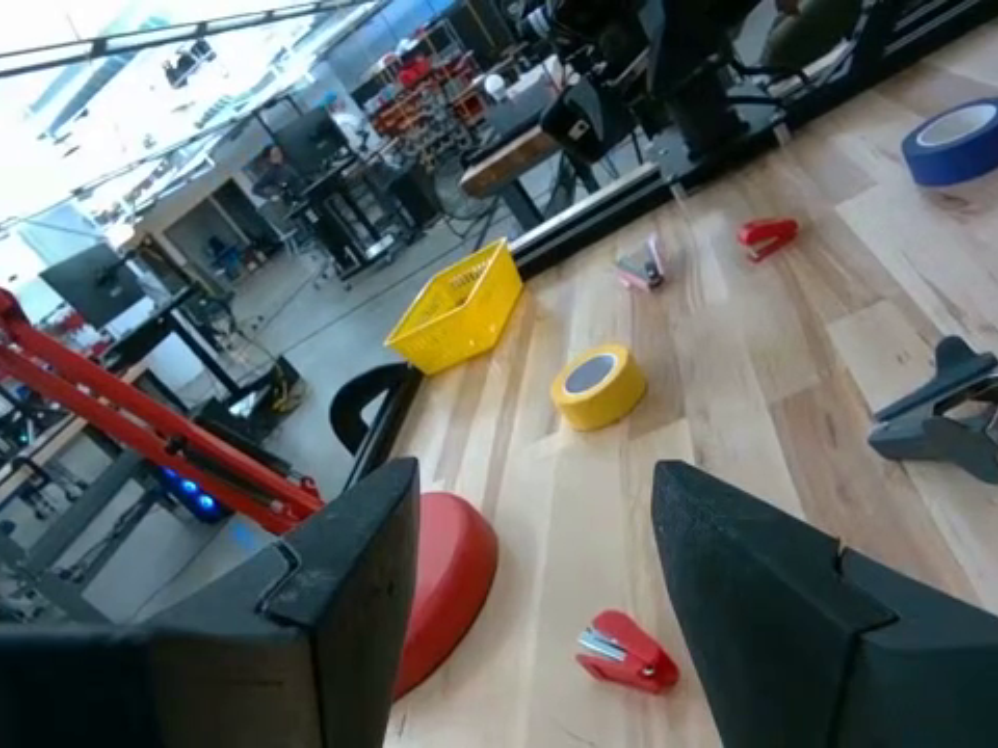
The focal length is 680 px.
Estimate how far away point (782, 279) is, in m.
0.450
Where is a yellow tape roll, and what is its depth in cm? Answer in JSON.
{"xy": [599, 385], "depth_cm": 43.6}
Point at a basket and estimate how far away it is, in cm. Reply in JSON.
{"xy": [452, 325], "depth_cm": 66.4}
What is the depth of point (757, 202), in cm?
57.0
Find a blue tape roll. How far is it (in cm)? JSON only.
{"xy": [969, 138], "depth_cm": 40.3}
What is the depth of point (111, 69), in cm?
458.0
